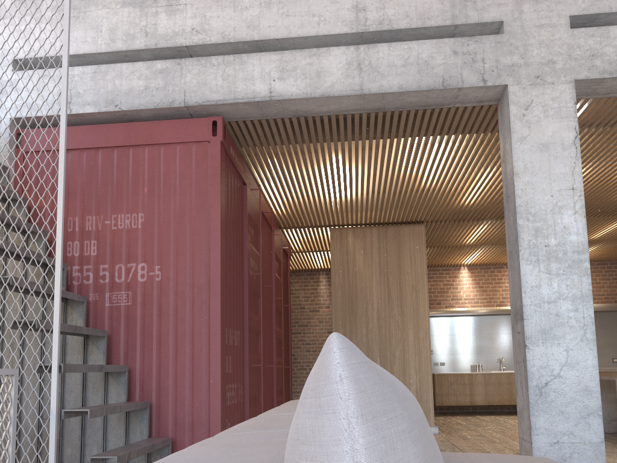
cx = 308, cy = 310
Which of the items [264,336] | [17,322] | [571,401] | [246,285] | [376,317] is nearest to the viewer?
[17,322]

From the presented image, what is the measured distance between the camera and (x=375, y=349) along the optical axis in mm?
8056

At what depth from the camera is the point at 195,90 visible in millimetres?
4577

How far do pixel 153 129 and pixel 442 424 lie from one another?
265 inches

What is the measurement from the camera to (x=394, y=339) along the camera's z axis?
26.4 feet

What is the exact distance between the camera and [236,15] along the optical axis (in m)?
4.62

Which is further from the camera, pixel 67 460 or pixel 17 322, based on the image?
pixel 67 460

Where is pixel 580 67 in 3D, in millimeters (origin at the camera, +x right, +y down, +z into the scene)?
(2206, -1972, 4285)

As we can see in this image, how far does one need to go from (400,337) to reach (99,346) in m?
4.81

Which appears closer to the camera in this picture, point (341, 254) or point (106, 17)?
point (106, 17)

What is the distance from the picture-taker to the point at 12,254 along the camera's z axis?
4.07 metres

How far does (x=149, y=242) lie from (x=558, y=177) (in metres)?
3.42

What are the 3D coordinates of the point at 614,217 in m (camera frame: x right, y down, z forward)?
(4.83, -1.48, 8.34)

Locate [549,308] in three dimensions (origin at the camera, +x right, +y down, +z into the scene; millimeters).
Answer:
(1871, -22, 4097)

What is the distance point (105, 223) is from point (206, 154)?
42.7 inches

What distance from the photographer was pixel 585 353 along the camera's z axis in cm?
403

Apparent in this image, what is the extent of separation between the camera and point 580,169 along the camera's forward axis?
4193 millimetres

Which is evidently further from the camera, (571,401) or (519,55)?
(519,55)

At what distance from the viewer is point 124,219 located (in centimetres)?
463

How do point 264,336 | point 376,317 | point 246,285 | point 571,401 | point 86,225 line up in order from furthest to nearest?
point 376,317
point 264,336
point 246,285
point 86,225
point 571,401

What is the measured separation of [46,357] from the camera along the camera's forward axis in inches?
175

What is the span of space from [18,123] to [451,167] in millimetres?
4482

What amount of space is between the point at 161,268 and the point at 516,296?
2974 mm
